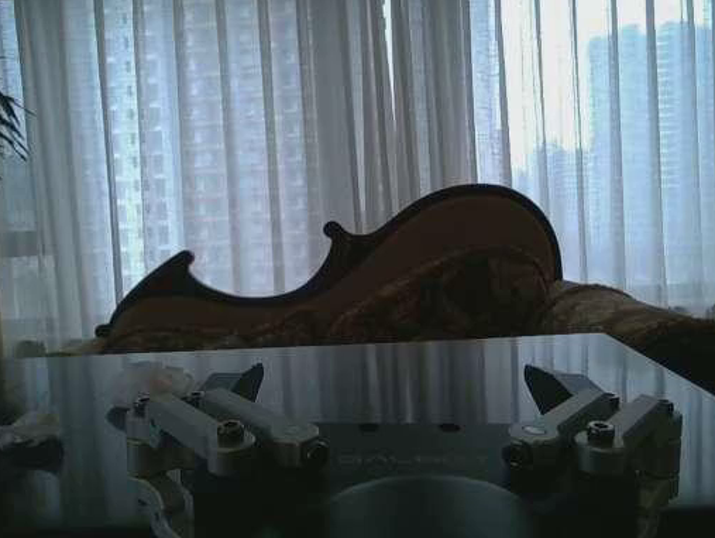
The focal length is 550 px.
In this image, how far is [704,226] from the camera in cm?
250.3

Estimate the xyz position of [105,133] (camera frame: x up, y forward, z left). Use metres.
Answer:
(0.636, 2.574, 1.181)

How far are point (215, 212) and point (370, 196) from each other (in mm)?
728

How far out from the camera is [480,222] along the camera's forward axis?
1.88 metres

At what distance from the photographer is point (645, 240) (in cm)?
251.5

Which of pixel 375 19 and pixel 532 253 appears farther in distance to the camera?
pixel 375 19

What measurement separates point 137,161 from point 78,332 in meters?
0.86

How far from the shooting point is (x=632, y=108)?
247.9 centimetres

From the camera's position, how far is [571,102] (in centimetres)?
249.9

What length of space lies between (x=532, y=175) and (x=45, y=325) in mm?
2427

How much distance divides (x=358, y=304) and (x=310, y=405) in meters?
1.29

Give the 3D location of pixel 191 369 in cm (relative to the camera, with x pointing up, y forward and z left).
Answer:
(-12.0, 67.3, 20.0)

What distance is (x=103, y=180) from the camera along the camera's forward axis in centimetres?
259.6

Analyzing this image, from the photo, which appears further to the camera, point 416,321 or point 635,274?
point 635,274

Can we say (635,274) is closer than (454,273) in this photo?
No

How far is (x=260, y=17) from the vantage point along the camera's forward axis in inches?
98.59

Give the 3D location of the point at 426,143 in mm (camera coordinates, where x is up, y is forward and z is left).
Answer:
(587, 2548, -324)

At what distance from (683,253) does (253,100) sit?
2.12m

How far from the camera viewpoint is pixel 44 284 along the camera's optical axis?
2.66m

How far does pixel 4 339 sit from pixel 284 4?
2.08 m

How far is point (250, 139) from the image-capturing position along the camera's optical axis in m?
2.55
